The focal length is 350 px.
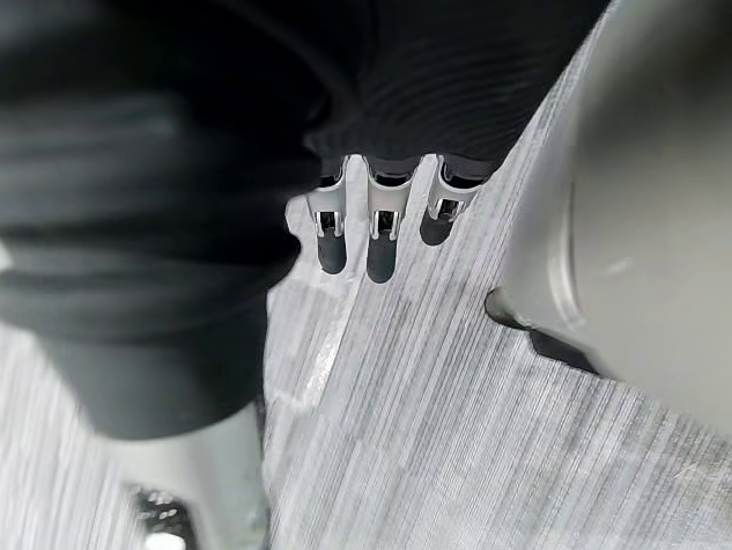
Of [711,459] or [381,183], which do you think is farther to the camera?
[711,459]

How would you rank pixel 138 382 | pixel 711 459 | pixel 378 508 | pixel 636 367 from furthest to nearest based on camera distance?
1. pixel 378 508
2. pixel 711 459
3. pixel 636 367
4. pixel 138 382

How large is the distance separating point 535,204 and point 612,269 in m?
0.04

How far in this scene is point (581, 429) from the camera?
491mm

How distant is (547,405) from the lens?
1.666 ft

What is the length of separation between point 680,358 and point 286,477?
732 millimetres

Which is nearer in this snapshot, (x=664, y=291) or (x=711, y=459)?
(x=664, y=291)

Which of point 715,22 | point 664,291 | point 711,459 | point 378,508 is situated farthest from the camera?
point 378,508

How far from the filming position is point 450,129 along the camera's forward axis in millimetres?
78

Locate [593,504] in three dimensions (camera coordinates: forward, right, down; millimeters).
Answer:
(478, 316, 318)

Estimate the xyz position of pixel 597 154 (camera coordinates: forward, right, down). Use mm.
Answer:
(112, 72, -37)

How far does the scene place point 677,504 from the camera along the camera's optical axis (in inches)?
17.43

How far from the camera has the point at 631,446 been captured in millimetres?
468

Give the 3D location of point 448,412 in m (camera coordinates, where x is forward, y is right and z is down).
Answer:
(0.560, 0.132, 0.223)

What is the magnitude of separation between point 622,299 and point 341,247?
0.363ft

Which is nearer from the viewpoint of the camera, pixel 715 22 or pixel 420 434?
pixel 715 22

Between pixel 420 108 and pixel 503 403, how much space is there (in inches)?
21.65

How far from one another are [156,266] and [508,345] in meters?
0.56

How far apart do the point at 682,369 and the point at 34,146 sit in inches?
6.24

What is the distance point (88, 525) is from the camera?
3.207 ft

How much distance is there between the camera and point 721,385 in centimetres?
10.0

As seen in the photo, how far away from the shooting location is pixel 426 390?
576 mm

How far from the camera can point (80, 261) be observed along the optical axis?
4.4 cm
